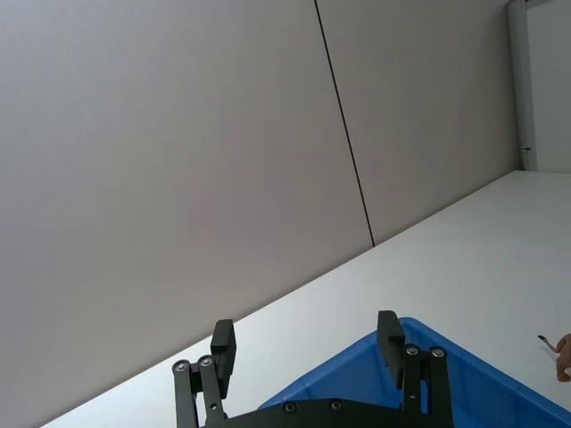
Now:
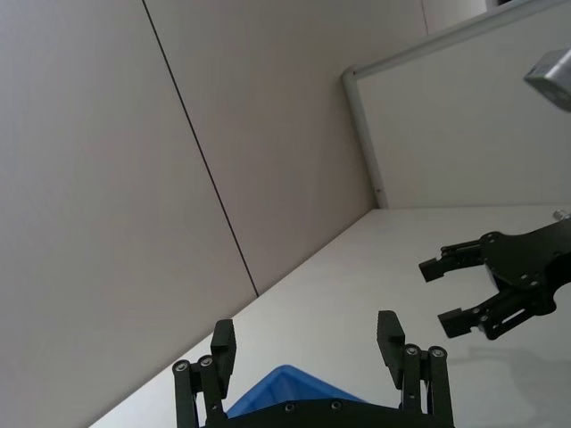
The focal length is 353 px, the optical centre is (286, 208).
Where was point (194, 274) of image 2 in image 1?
[316, 213]
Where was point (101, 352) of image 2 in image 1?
[229, 270]
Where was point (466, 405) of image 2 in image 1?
out of view
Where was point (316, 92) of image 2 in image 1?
[470, 26]
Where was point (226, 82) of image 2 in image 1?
[369, 13]
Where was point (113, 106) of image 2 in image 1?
[257, 38]
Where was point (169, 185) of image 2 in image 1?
[301, 123]
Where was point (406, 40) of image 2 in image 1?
out of view
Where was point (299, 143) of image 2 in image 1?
[440, 86]
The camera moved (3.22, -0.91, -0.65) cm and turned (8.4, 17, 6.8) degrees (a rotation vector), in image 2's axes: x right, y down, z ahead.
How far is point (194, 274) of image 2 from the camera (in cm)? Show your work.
In image 1: (316, 213)
Lens distortion: small
With the camera's turn undone = (316, 213) rotated by (-8.4, -17, -6.8) degrees = (213, 269)
Parallax in x = 213 - 194 = 19 px
Pixels from centre = 213 - 286 = -73 px
Depth = (focal length * move right - pixels from centre * move ahead) / parallax = (353 * 3.22 - (-73) * (-0.65)) / 19 = (1136.66 - 47.45) / 19 = 1089.21 / 19 = 57.3 cm
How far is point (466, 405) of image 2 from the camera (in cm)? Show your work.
In image 1: out of view, so can't triangulate
Depth by eye ~ 31.7 cm
